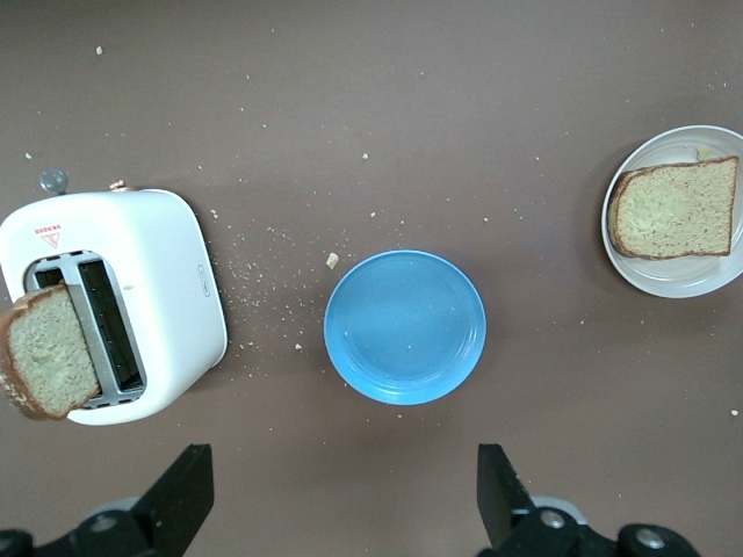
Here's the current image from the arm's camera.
Input: Give the lateral move that would center the gripper on the toaster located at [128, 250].
Output: 21.3 centimetres to the left
Input: Give me the side offset to the blue plate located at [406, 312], measured from the fingertips.
Output: 4.9 centimetres to the right
Input: Find how much the toaster is above or below the end effector axis, per the wrist camera.
Output: 7.1 centimetres up
Input: How far forward must the end effector still travel before its fingertips draw level with the blue plate?
Output: roughly 39.8 centimetres
